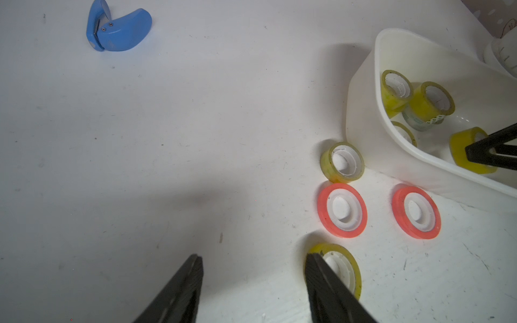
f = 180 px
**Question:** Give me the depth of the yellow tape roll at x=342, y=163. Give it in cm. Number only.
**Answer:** 21.0

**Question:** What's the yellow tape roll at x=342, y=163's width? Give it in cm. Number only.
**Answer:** 4.6

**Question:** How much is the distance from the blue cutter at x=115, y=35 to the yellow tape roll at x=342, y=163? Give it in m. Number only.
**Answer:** 0.280

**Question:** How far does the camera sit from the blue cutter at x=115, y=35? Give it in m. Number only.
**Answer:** 0.192

